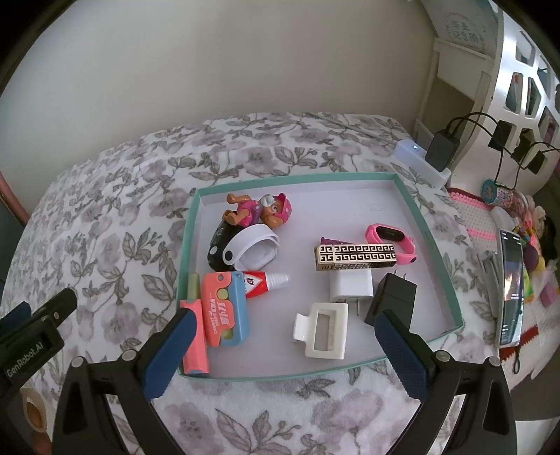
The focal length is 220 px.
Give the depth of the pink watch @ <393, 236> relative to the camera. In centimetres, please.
24.1
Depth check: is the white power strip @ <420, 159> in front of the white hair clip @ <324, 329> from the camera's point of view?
No.
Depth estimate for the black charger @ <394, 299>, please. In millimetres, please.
183
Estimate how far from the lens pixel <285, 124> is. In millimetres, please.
409
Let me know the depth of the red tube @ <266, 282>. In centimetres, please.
21.0
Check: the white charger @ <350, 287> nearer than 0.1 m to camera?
No.
